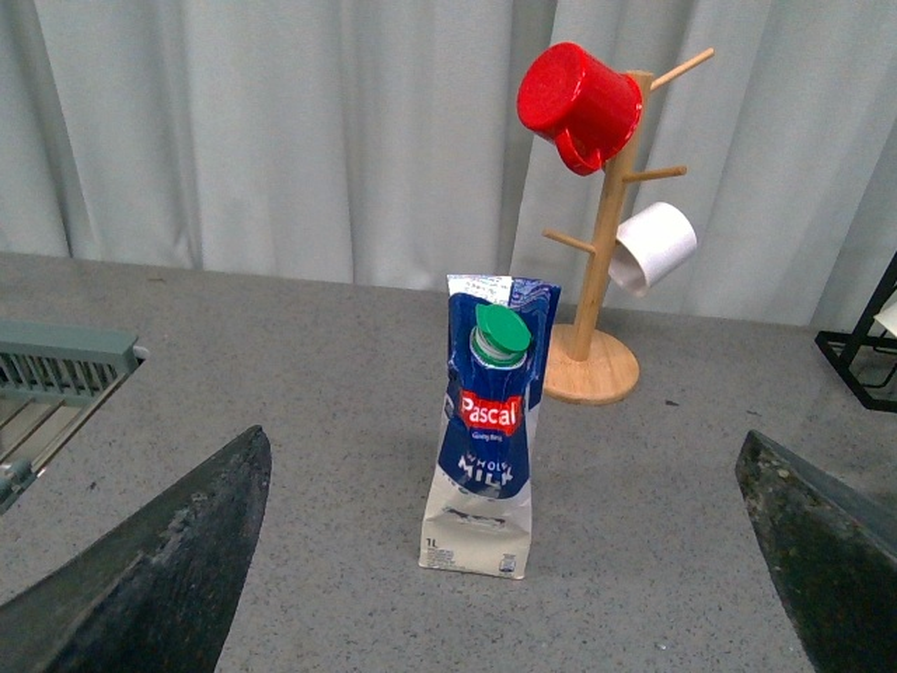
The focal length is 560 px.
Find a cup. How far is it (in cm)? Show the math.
Pixel: (655, 239)
Opposite edges: (611, 277), (684, 216)
Size in the image = √((684 - 611)² + (277 - 216)²) = 95 px
Physical size ≈ 8.7 cm
Distance from the camera = focal length × physical size / size in the image = 560 × 8.7 / 95 = 51.3 cm
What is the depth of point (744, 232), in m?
0.653
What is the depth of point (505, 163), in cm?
63.8
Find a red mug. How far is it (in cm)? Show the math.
Pixel: (580, 104)
Opposite edges: (536, 61), (623, 145)
Size in the image = √((623 - 536)² + (145 - 61)²) = 121 px
Physical size ≈ 9.2 cm
Distance from the camera = focal length × physical size / size in the image = 560 × 9.2 / 121 = 42.6 cm
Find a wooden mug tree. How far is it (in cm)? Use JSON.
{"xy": [593, 370], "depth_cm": 58.4}
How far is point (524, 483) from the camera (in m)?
0.326
